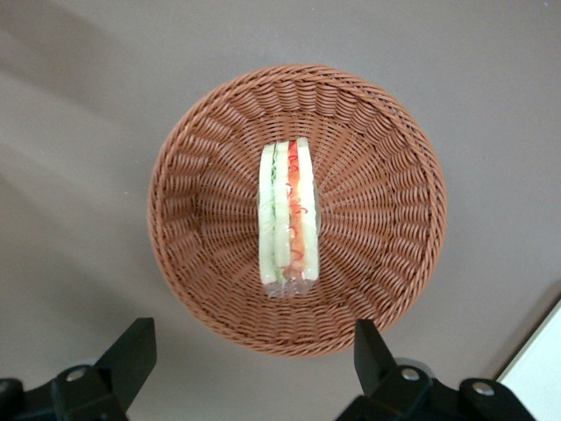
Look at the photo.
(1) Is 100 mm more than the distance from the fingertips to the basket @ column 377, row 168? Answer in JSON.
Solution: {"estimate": false}
